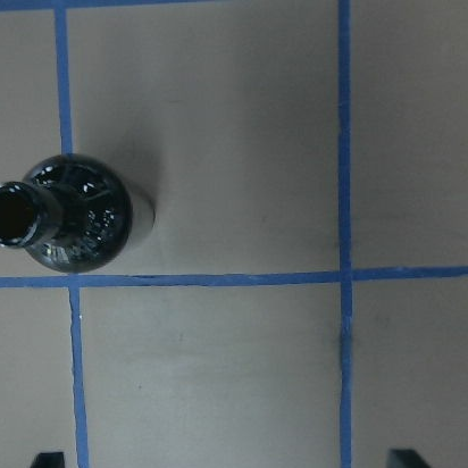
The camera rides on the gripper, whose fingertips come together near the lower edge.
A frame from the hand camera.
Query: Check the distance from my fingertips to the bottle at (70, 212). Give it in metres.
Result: 0.150
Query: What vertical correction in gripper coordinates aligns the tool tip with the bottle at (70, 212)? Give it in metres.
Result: up 0.077
